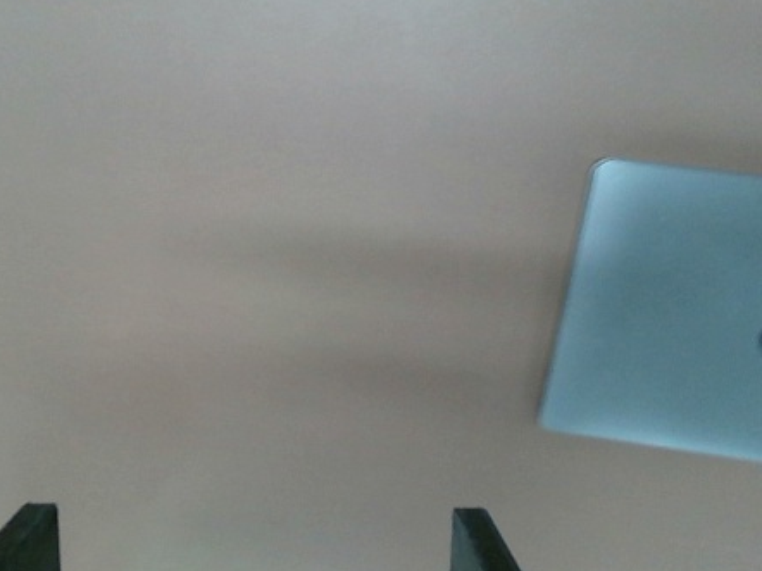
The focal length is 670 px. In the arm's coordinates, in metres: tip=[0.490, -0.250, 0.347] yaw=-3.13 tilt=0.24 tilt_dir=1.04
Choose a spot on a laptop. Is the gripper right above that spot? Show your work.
Laptop: at (702, 333)
Spot straight below the gripper: (346, 214)
Offset right in the image: about 0.260 m
Offset up in the image: about -0.084 m
Image right, in the arm's axes = (cos(yaw), sin(yaw)) = (cos(-3.13), sin(-3.13)) = (-1.000, -0.012)
Image up, in the arm's axes = (-sin(yaw), cos(yaw)) = (0.012, -1.000)
Move = offset right * image right + offset up * image up = 0.260 * (-1.000, -0.012) + (-0.084) * (0.012, -1.000) = (-0.261, 0.081) m
Goal = tip + move = (0.490, -0.250) + (-0.261, 0.081) = (0.229, -0.169) m
Distance to move = sqrt((-0.261)^2 + 0.081^2) = 0.273 m
Lined up (within 0.02 m)? 0.273 >= 0.02, so no
